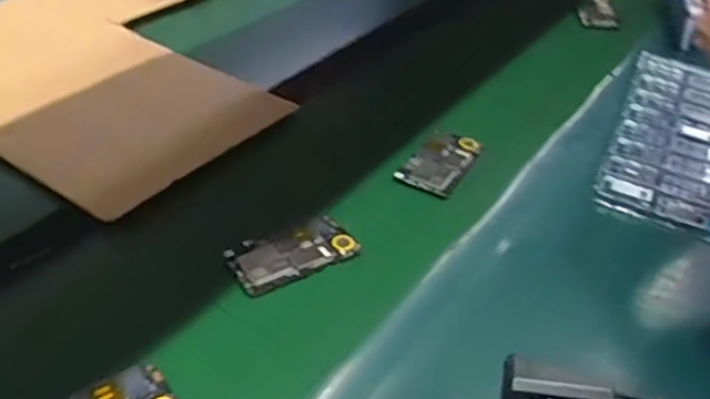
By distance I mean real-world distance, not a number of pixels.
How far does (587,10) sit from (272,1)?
0.529m

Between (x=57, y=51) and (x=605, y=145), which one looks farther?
(x=57, y=51)

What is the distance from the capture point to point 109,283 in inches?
26.48

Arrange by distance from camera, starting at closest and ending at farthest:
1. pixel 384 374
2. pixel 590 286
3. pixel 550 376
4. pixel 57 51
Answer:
pixel 550 376, pixel 384 374, pixel 590 286, pixel 57 51

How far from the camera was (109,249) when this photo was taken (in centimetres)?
68.9

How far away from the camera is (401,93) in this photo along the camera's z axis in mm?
1499

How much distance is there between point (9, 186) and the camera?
758 mm

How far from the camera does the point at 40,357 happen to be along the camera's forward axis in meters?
0.624

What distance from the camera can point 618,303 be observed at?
72.9 cm

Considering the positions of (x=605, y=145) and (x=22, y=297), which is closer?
(x=22, y=297)

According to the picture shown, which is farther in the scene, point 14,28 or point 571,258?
point 14,28

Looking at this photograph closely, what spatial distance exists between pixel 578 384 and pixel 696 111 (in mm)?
621

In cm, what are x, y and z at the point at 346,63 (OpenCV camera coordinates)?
(-1.6, -26.8, 140.8)

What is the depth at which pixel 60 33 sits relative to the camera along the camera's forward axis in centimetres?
105.6

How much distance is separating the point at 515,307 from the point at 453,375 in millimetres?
111

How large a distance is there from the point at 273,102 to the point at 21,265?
0.374 meters

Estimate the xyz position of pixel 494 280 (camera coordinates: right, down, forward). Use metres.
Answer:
(0.139, 0.081, 0.711)

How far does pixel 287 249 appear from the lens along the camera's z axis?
0.699 metres

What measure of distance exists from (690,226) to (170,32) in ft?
2.716

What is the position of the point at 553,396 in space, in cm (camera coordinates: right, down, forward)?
(12.9, 12.8, 46.6)

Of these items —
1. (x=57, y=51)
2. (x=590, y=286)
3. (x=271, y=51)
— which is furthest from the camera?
(x=271, y=51)

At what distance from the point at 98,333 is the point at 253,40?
0.724m

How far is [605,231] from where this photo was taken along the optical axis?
76.4cm
